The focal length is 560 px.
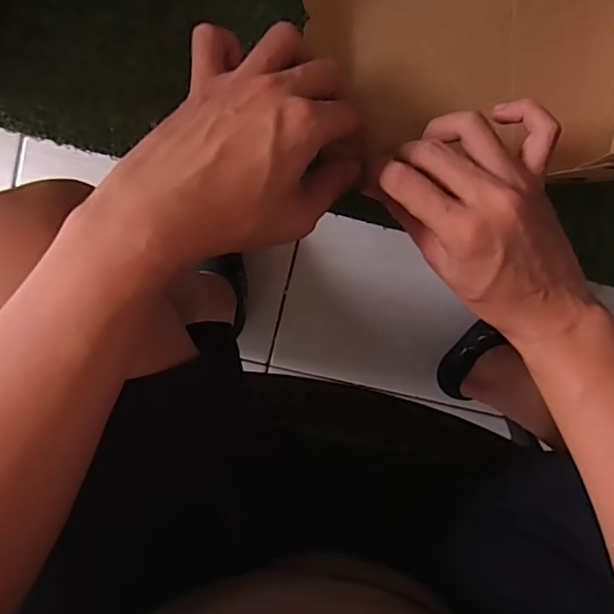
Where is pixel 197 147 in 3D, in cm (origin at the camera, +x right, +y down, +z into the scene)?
(-5.4, -8.1, 28.1)

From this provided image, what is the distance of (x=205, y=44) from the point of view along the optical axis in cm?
31.5

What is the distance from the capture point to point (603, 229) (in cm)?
39.7

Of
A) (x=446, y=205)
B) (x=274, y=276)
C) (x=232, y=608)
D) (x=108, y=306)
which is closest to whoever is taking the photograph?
(x=108, y=306)

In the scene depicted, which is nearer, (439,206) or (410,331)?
(439,206)

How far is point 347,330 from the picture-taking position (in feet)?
2.85

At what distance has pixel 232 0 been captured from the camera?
36.8 centimetres

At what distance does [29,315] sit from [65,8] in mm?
223

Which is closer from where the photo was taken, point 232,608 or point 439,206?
point 439,206

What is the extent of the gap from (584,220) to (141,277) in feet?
1.03

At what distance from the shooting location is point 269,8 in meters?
0.37

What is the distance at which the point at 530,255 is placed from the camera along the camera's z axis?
1.041 feet

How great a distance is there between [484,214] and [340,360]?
23.00 inches

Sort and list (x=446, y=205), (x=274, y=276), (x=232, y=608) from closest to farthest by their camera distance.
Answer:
1. (x=446, y=205)
2. (x=232, y=608)
3. (x=274, y=276)

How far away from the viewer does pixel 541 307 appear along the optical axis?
0.33 meters

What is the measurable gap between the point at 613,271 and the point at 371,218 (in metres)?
0.18

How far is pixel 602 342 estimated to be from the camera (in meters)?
0.33

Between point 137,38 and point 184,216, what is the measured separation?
0.17 metres

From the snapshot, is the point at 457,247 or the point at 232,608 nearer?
the point at 457,247

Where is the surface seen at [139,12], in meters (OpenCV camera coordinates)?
(-0.111, -0.196, 0.367)

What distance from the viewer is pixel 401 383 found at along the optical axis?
85.1 centimetres

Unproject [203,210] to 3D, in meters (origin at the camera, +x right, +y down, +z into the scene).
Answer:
(-0.050, -0.048, 0.279)

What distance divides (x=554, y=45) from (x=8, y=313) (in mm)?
375
